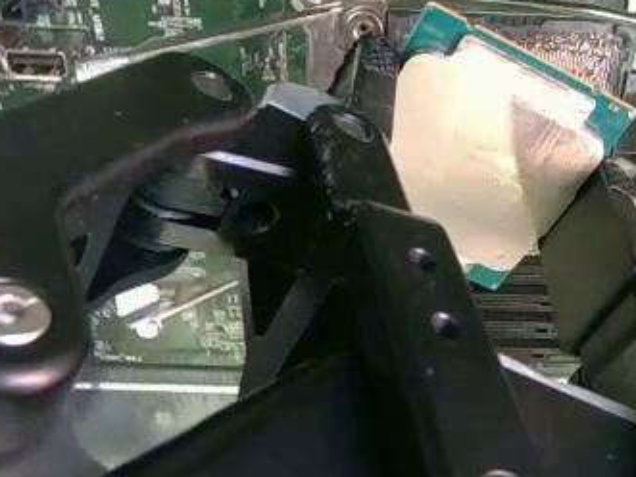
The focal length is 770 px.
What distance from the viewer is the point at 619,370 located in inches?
4.29

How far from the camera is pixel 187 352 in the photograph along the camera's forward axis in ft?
0.806

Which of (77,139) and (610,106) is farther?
(610,106)

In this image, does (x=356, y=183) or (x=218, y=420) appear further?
(x=356, y=183)

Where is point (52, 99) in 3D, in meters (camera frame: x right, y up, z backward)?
(-0.030, 0.016, -0.090)

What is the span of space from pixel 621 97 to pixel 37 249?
147 mm

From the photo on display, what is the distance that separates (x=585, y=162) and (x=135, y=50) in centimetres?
11.1

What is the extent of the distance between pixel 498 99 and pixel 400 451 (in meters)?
0.082

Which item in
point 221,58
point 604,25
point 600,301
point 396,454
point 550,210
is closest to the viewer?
point 396,454

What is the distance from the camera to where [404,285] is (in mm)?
80

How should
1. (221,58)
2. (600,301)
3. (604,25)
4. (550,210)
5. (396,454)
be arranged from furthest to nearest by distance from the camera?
(221,58)
(604,25)
(550,210)
(600,301)
(396,454)

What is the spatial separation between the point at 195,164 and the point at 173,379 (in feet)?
0.515

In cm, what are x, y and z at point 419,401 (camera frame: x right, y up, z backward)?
(0.9, -1.4, -6.8)

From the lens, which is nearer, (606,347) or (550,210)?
(606,347)

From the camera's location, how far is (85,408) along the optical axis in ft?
0.790

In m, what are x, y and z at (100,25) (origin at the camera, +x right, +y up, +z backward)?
(-0.051, 0.050, -0.186)

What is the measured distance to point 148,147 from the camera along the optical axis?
9.0cm

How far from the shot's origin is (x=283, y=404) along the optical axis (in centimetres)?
7.2

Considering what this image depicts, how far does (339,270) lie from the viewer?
0.089 metres

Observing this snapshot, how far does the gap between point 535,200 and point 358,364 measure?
7.9 centimetres

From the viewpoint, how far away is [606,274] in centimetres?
12.6

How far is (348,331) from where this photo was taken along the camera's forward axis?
0.086 m

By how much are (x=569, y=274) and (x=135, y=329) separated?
14.7cm
